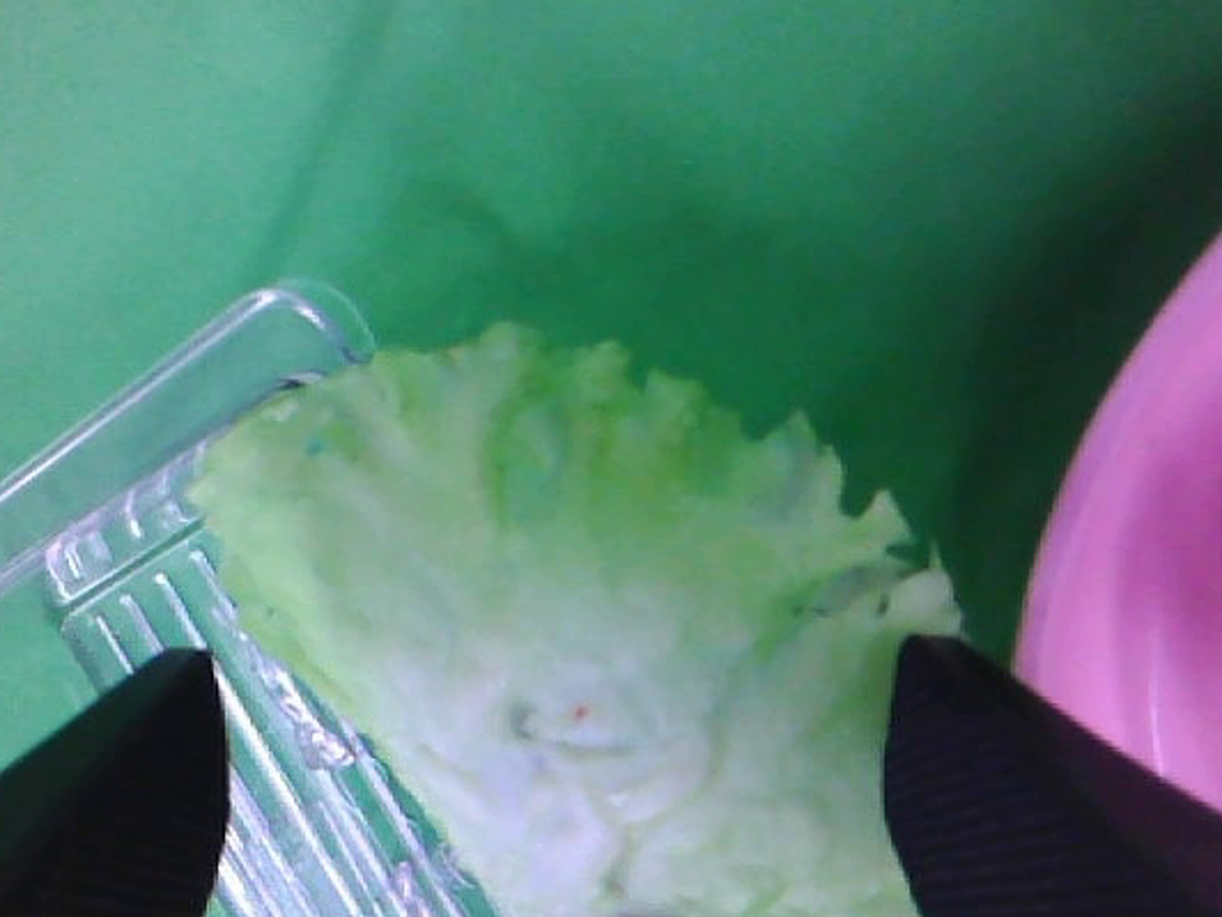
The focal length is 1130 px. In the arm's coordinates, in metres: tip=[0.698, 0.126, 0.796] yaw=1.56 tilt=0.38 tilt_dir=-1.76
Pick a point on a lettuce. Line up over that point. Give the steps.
Lettuce: at (511, 522)
Spot straight below the gripper: (586, 674)
Gap right in the picture ≈ -0.010 m
Gap up in the picture ≈ 0.017 m
Picture right, in the arm's axes = (cos(yaw), sin(yaw)) = (cos(1.56), sin(1.56)) = (0.011, 1.000)
Picture up, in the arm's axes = (-sin(yaw), cos(yaw)) = (-1.000, 0.011)
Move = gap right · picture right + gap up · picture up = -0.010 · (0.011, 1.000) + 0.017 · (-1.000, 0.011) = (-0.017, -0.010) m
New position = tip + move = (0.698, 0.126) + (-0.017, -0.010) = (0.681, 0.116) m
Length of the move = √((-0.017)² + (-0.010)²) = 0.01972 m
Lined up to begin with (within 0.02 m)? 0.01972 < 0.02, so yes
